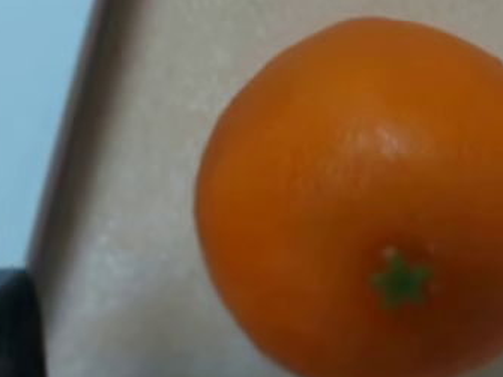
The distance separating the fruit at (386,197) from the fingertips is 1.1 inches.
